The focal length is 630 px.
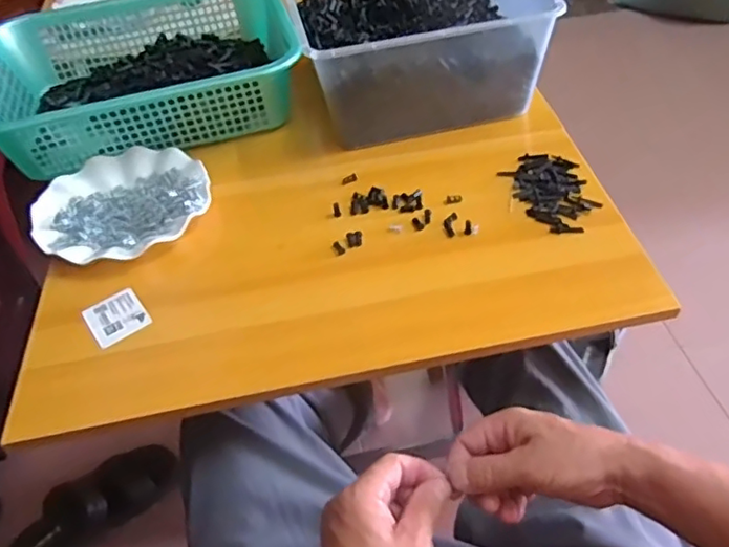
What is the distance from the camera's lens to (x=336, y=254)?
25.79 inches

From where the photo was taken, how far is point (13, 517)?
101.6 cm

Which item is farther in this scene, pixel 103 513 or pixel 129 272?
pixel 103 513

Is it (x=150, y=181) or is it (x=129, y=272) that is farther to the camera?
(x=150, y=181)

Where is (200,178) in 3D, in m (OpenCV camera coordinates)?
(-0.182, -0.107, 0.724)

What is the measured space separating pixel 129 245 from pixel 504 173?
40.9 cm

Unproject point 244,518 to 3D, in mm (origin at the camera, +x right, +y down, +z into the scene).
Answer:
(-101, 210, 557)

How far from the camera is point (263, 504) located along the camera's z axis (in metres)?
0.562

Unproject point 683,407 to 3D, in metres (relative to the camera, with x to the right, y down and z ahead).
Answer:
(0.576, 0.242, 1.106)

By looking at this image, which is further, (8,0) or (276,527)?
(8,0)

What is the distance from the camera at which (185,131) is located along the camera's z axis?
78.2 centimetres

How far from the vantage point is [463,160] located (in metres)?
0.738

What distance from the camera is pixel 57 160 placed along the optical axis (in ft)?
2.546

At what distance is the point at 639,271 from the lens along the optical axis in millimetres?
599

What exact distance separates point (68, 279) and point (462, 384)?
566 mm

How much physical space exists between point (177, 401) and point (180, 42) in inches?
23.21

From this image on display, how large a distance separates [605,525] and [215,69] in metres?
0.718

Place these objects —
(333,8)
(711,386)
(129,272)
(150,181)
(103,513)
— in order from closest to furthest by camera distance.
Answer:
(129,272)
(150,181)
(333,8)
(103,513)
(711,386)

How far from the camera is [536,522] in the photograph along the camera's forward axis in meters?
0.522

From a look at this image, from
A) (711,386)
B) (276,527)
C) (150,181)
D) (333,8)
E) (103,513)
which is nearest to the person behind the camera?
(276,527)

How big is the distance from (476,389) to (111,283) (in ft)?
1.728

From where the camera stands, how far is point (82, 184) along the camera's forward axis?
752 mm

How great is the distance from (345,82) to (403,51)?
72 mm
